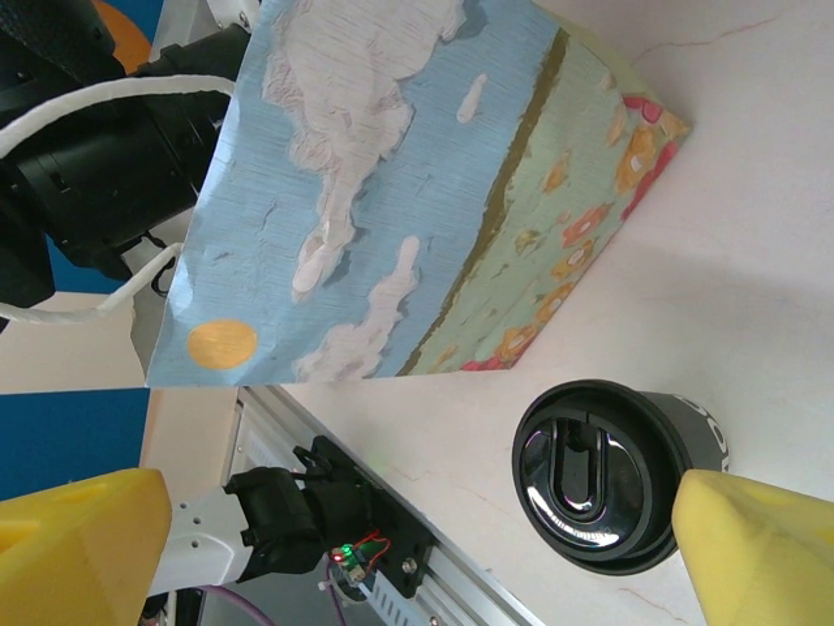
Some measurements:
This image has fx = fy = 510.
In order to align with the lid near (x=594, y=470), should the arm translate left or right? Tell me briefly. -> My answer: right.
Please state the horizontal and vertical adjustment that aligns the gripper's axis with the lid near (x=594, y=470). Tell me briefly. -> The gripper should go 0.077 m right and 0.091 m down.
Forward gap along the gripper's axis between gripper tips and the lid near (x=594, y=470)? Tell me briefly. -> About 0.102 m along the axis.
